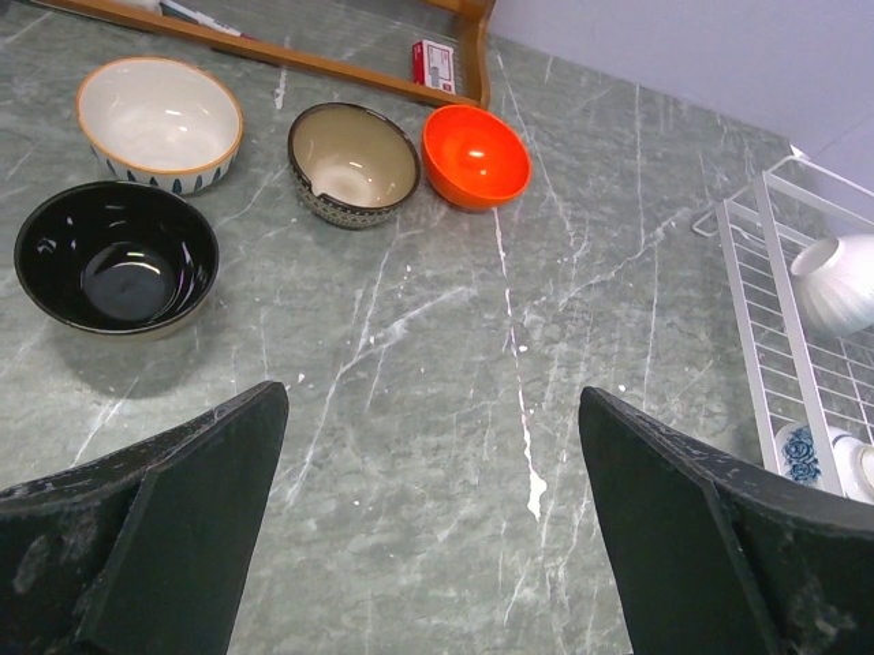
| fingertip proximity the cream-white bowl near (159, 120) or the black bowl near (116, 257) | The black bowl |
